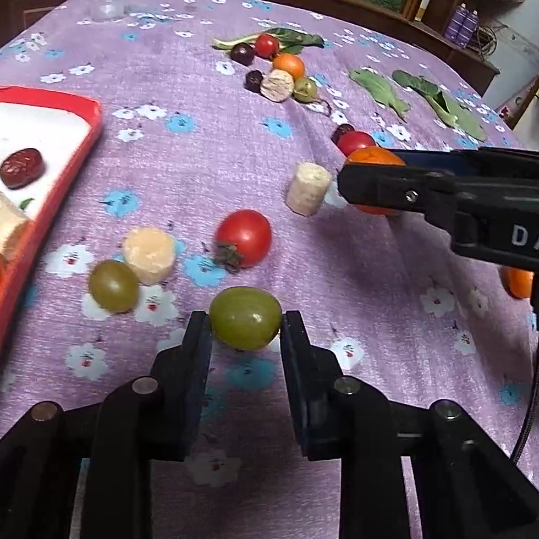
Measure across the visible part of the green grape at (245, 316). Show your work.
Physical span ≈ 2.3 cm
Edges: (245, 286), (245, 350)
Span in pixels = 350 − 286 = 64 px
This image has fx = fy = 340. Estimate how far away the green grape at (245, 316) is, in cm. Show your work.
Depth = focal length × physical span ÷ span in pixels = 340 × 2.3 ÷ 64 = 12.2 cm
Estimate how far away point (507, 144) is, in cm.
44.0
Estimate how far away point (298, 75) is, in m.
0.33
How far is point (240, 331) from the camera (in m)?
0.11
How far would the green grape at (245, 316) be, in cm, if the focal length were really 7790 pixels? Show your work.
Depth = focal length × physical span ÷ span in pixels = 7790 × 2.3 ÷ 64 = 280.0 cm
